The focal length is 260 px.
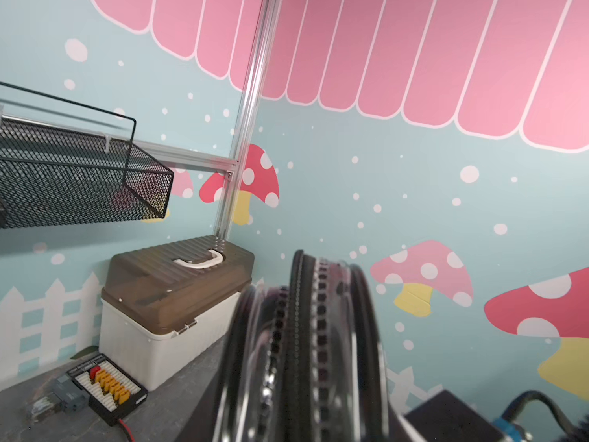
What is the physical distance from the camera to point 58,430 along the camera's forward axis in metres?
0.42

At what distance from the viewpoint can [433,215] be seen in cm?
55.3

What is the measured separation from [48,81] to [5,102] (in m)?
0.07

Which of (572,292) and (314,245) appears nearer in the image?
(572,292)

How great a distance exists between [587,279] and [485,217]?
0.551ft

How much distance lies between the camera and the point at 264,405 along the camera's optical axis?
64mm

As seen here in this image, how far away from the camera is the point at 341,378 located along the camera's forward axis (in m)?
0.06

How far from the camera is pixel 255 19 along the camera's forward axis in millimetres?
715

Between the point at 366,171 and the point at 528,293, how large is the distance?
36.7 centimetres

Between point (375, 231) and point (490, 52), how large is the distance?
38.5cm

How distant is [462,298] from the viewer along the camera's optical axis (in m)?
0.53

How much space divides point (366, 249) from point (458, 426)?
53.7 cm

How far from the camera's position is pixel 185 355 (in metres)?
0.59

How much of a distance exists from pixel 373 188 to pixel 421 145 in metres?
0.13

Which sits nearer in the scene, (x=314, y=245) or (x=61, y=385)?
(x=61, y=385)

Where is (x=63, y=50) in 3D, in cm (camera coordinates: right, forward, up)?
(-37.8, 42.0, 26.2)

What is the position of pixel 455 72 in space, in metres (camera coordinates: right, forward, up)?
(0.320, 0.521, 0.277)

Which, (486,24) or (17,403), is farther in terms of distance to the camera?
(486,24)

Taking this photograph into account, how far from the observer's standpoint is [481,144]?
50.6cm

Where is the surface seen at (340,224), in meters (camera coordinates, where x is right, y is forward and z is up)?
(0.114, 0.654, -0.006)

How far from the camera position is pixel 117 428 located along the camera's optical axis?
0.46m

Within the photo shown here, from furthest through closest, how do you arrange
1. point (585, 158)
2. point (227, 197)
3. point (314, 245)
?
point (227, 197) > point (314, 245) > point (585, 158)

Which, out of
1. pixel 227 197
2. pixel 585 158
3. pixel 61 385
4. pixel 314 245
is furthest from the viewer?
pixel 227 197
